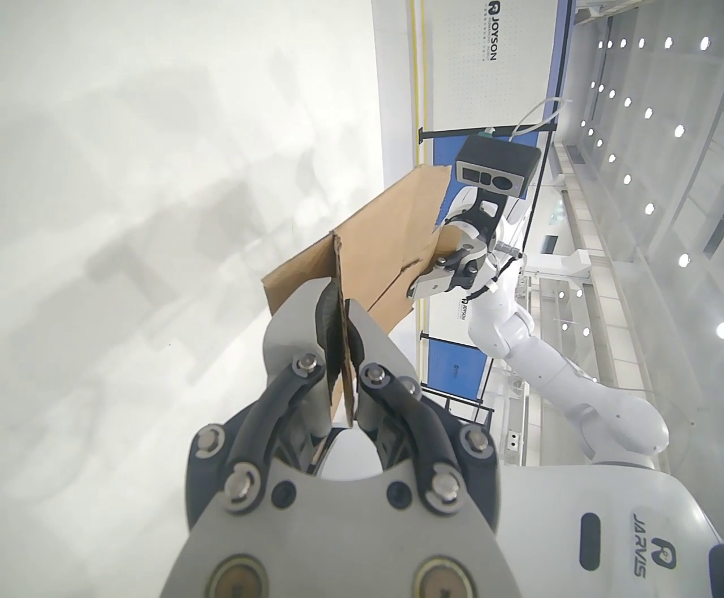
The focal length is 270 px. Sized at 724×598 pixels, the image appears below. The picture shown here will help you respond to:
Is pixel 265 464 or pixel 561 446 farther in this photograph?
pixel 561 446

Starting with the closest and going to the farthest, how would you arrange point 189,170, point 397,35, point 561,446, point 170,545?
1. point 189,170
2. point 170,545
3. point 397,35
4. point 561,446

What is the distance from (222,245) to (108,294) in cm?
10.9

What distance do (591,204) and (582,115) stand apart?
1.72 metres

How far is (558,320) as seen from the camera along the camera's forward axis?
17.406 ft

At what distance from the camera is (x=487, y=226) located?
31.8cm

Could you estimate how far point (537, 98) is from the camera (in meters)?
2.08

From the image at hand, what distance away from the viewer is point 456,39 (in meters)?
2.11

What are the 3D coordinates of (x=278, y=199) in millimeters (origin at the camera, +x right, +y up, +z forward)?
(-83, 128, 331)

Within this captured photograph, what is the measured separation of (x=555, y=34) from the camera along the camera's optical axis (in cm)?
179.2

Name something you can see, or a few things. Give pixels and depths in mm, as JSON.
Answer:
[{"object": "cardboard", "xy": [363, 255], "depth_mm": 156}]

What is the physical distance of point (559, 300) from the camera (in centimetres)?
540.8

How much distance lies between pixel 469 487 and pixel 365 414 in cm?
3.6

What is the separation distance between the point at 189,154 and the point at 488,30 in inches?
117.16

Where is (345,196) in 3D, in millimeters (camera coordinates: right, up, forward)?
(-1, 192, 481)

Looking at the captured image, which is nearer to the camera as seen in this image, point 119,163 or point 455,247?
point 119,163

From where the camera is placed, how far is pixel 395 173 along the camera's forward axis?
2.31 m

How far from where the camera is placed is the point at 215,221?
0.26 meters
